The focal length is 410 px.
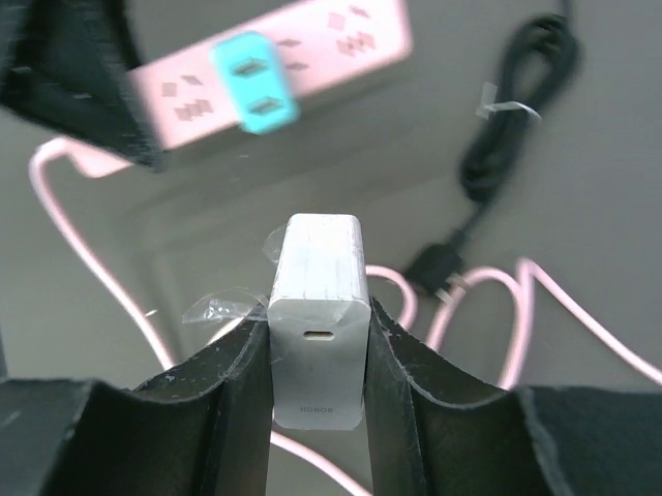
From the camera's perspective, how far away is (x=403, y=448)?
7.2cm

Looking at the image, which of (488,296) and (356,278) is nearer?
(356,278)

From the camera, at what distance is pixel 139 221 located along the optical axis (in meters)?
0.324

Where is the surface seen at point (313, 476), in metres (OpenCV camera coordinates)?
(-0.012, 0.157, 0.280)

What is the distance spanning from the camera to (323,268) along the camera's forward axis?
0.405 feet

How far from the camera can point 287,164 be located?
326 mm

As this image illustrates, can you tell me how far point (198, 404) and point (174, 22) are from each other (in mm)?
397

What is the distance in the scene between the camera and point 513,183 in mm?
312

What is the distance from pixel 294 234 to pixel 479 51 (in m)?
0.287

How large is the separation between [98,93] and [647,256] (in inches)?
14.65

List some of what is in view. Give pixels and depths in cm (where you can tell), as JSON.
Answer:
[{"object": "white rectangular charger plug", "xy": [318, 310], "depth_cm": 10.9}, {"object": "coiled black cable", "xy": [507, 134]}]

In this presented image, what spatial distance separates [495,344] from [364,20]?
229 mm

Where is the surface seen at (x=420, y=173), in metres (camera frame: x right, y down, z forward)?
(0.070, -0.062, 0.318)

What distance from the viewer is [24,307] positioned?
31.6 centimetres

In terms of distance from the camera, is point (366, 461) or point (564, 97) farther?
point (564, 97)

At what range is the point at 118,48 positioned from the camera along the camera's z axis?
0.195 meters

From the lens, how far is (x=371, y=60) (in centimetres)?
22.8

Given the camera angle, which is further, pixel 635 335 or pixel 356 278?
pixel 635 335
